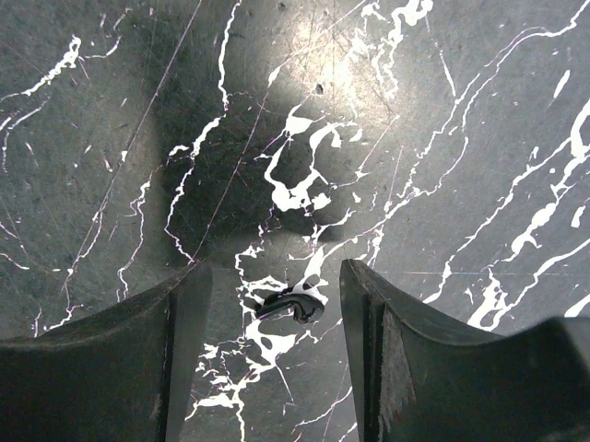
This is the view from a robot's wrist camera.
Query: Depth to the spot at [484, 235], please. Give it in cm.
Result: 17.4
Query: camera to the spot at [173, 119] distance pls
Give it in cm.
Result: 13.2
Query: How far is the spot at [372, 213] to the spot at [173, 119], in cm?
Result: 9.0
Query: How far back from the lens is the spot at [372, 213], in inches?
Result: 6.3
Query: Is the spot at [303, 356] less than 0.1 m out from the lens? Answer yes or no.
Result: no
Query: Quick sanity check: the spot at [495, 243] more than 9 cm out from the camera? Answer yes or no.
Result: yes
